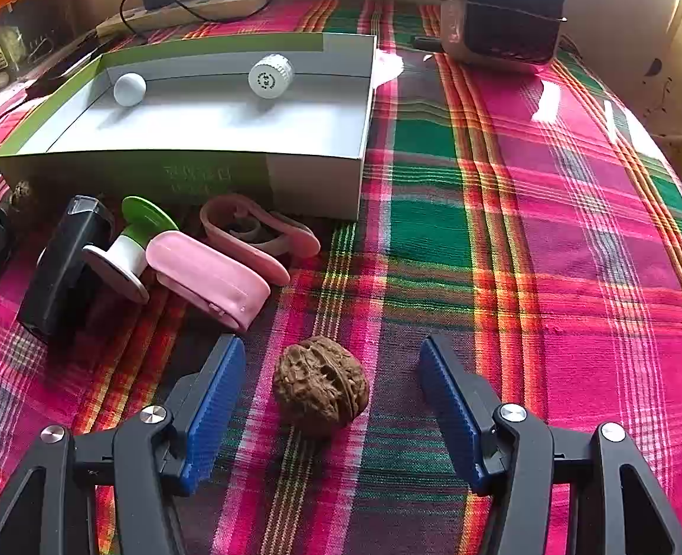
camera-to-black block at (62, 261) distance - 11.6 centimeters
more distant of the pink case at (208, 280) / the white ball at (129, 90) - the white ball
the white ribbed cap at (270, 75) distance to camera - 20.4 centimeters
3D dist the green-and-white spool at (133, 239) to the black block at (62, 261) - 3.4 centimeters
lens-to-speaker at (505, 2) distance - 20.8 centimeters
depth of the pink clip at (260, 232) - 14.1 centimeters
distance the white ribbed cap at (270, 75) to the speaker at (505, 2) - 20.3 centimeters
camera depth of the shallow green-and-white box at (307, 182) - 14.2 centimeters
